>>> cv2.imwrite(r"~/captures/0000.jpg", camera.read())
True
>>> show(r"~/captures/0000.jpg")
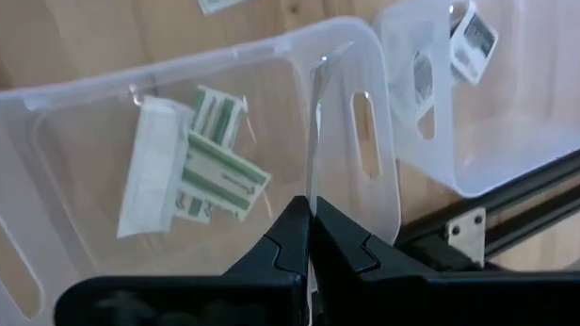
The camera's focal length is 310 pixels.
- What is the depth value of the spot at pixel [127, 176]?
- 7.6 inches, roughly.
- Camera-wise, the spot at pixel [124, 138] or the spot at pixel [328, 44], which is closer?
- The spot at pixel [124, 138], I think.
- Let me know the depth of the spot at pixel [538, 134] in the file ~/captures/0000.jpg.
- It's roughly 11.2 inches from the lens.
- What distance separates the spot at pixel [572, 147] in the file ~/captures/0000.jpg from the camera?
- 9.5 inches, roughly.
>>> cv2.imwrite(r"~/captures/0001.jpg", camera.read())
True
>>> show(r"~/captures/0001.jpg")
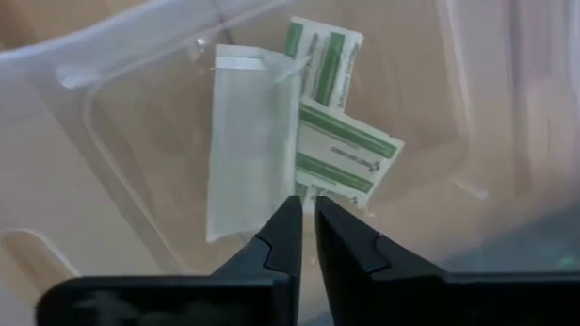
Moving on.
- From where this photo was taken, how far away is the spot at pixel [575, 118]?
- Looks like 6.9 inches.
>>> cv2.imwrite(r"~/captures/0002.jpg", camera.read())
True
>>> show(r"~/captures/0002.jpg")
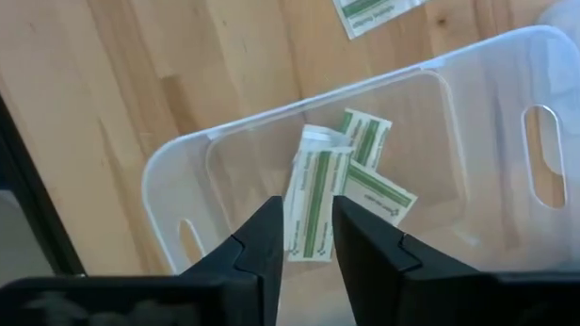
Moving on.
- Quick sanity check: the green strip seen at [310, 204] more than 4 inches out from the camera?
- yes
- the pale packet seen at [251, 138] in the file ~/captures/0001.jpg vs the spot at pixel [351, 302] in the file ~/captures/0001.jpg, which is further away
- I think the pale packet seen at [251, 138] in the file ~/captures/0001.jpg.
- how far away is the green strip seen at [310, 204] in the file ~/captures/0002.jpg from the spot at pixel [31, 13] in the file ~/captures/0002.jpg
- I get 8.1 inches.
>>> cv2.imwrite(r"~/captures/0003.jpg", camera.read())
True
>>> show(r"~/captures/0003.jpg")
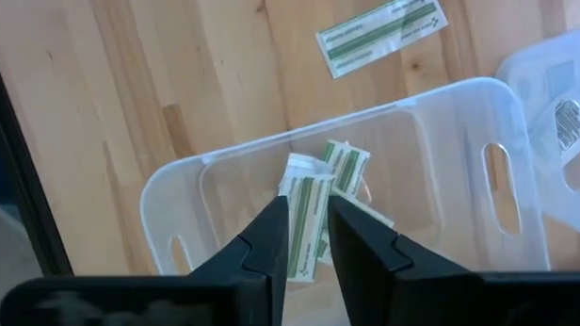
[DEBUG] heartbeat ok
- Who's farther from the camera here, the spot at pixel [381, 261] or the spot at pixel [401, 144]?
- The farther one is the spot at pixel [401, 144].
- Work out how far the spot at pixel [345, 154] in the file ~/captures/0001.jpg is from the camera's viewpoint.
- The depth is 5.8 inches.
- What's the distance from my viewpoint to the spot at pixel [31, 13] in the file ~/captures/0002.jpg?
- Its depth is about 7.0 inches.
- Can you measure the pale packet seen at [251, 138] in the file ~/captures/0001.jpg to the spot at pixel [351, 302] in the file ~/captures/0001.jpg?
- 3.2 inches
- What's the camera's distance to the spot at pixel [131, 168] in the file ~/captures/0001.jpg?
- Maybe 5.6 inches.
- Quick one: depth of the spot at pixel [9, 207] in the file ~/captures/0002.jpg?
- Maybe 7.9 inches.
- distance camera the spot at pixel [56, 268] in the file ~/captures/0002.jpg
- I'd estimate 8.3 inches.
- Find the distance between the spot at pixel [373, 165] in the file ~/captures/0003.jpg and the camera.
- Its depth is about 9.1 inches.
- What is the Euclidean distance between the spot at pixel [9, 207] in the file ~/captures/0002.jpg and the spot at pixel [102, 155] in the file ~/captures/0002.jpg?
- It's about 2.9 inches.
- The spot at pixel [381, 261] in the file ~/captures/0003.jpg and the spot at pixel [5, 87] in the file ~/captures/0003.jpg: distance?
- I get 10.4 inches.
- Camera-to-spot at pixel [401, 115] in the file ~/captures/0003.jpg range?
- 9.0 inches, roughly.
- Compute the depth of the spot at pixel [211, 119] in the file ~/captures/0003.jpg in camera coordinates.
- About 8.6 inches.
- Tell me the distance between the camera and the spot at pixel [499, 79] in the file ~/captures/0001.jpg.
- 6.2 inches.
